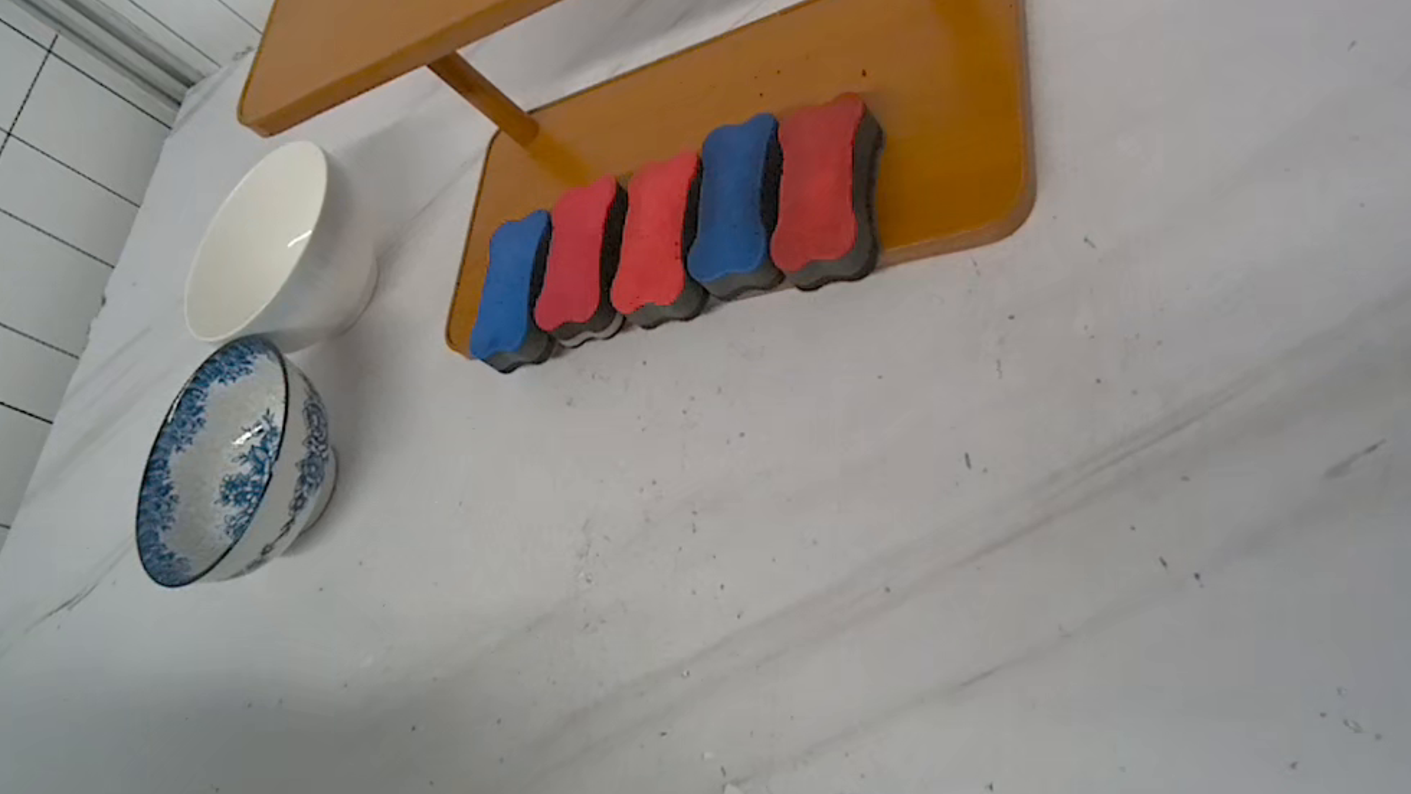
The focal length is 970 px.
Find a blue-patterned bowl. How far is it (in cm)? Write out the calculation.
Pixel: (235, 464)
Edges: (142, 565), (311, 384)
Span in pixels = √((311 − 142)² + (565 − 384)²) = 248 px
Physical span ≈ 12.5 cm
Depth = focal length × physical span / span in pixels = 970 × 12.5 / 248 = 48.9 cm
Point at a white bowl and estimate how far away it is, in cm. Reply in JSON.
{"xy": [292, 284], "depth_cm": 50.5}
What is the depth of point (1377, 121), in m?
0.296
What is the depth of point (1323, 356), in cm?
27.7
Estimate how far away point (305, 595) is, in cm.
48.7
